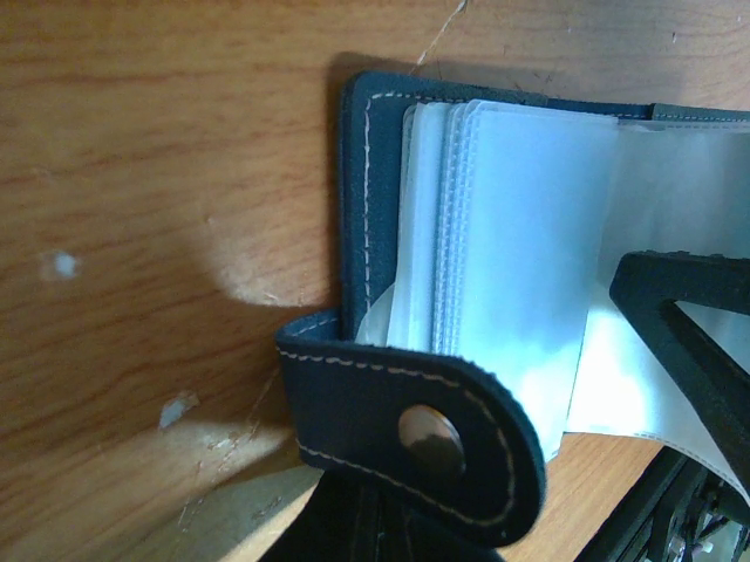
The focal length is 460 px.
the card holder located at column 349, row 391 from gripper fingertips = 1.4 inches
